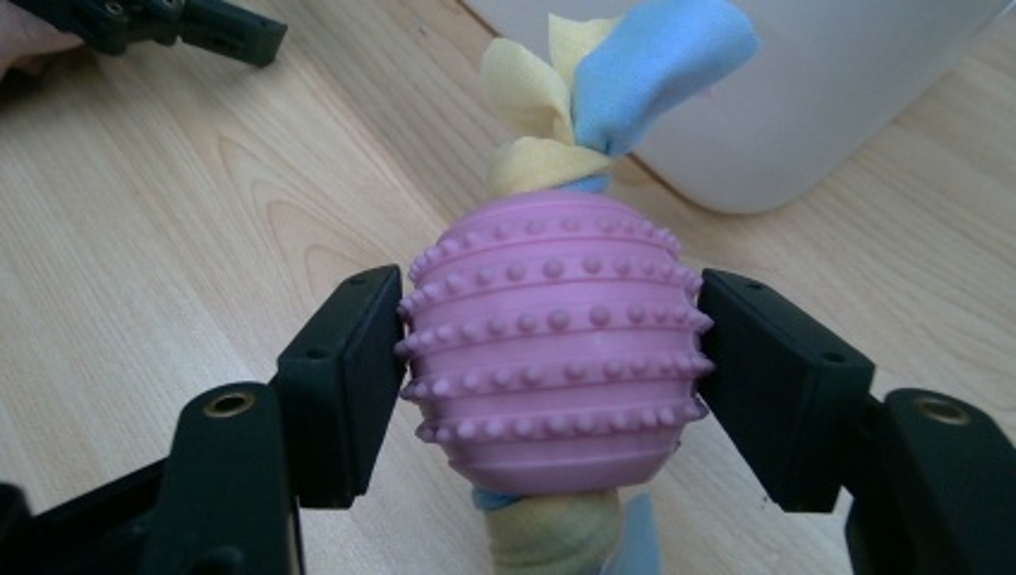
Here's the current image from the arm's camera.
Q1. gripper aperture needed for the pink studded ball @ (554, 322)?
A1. 49 mm

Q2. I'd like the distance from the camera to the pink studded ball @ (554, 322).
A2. 76 mm

